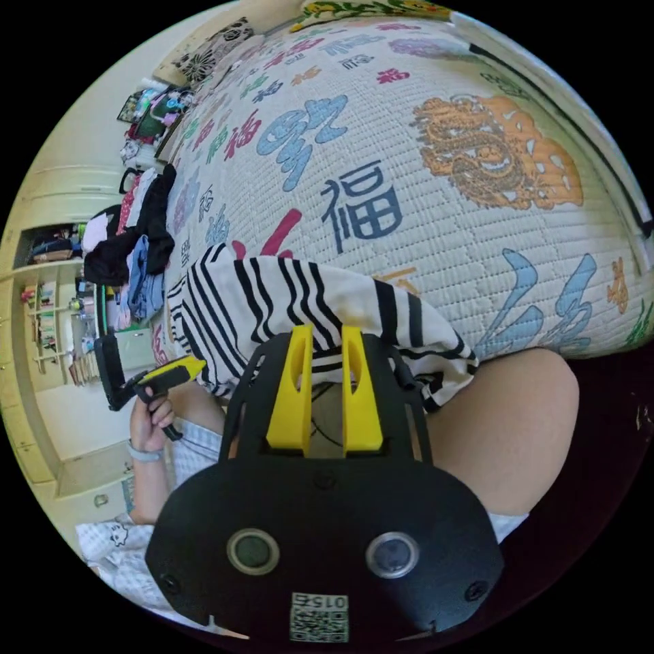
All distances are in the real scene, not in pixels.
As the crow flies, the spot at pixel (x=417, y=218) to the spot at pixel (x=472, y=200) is 0.06 meters.
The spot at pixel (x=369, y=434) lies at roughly 0.06 meters from the camera.
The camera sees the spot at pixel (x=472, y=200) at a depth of 0.12 meters.
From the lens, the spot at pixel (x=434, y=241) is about 0.14 meters away.
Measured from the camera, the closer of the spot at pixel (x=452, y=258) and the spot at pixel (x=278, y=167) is the spot at pixel (x=452, y=258).
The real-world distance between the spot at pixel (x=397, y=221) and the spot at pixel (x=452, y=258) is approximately 0.06 meters.
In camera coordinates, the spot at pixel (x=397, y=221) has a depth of 0.16 meters.
